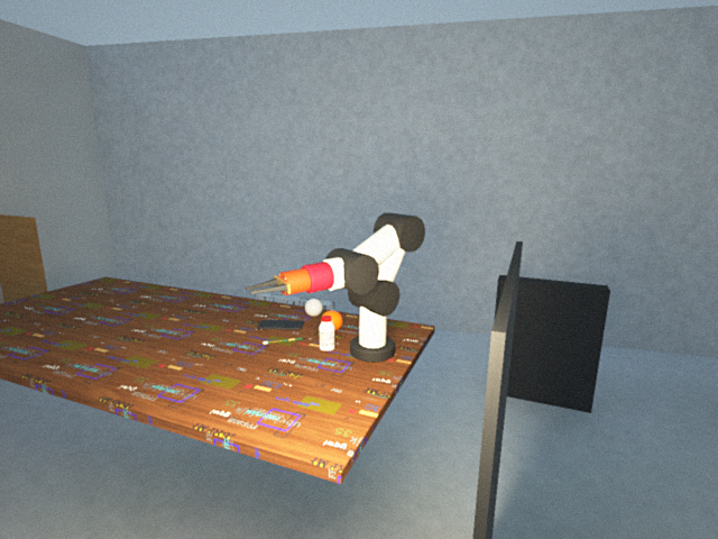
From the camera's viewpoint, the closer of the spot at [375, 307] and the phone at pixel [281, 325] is the spot at [375, 307].
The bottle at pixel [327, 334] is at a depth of 1.32 meters.
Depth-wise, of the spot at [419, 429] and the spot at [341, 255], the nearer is the spot at [341, 255].
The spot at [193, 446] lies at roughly 2.24 meters from the camera.
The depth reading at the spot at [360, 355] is 1.26 meters.
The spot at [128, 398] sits 1.05 meters from the camera.
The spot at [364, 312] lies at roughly 1.26 meters from the camera.
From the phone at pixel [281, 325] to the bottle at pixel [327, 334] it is 0.26 meters.
